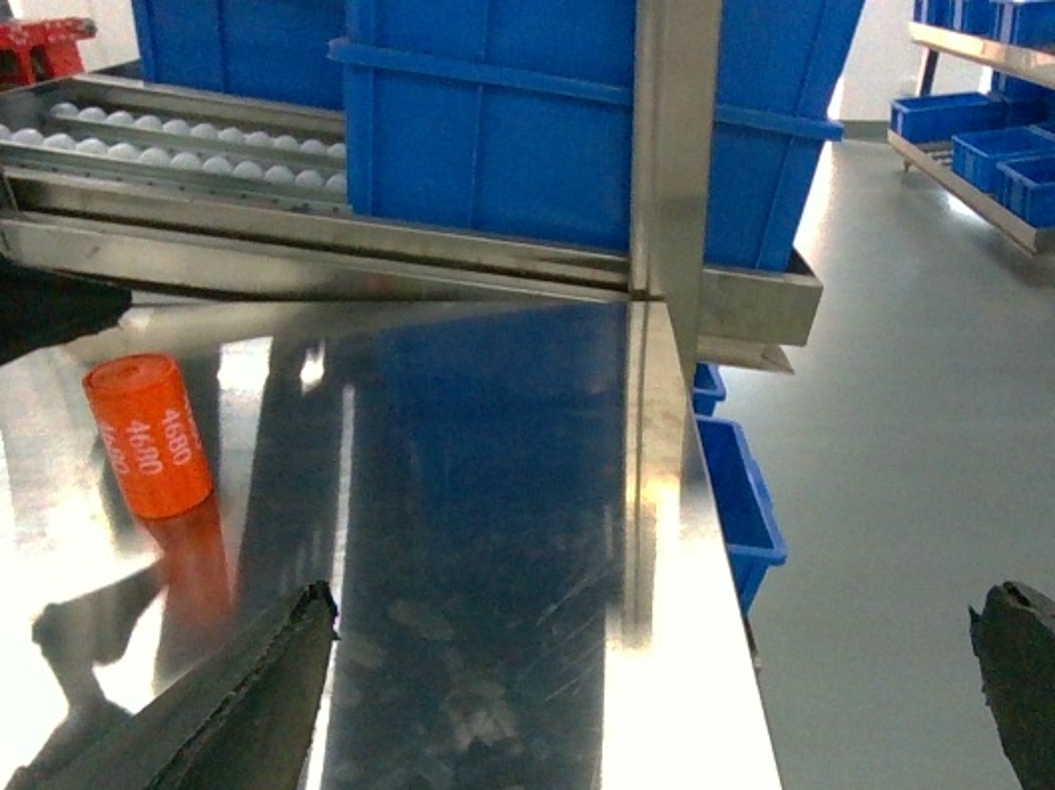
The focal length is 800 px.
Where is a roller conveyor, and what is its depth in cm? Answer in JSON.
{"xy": [168, 140], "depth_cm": 102.7}
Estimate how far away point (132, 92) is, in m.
1.12
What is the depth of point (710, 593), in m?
0.41
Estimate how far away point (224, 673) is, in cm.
8.2
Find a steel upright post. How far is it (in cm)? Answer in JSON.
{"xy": [679, 110], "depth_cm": 65.8}
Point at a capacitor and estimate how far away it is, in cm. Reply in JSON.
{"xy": [152, 435], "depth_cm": 42.8}
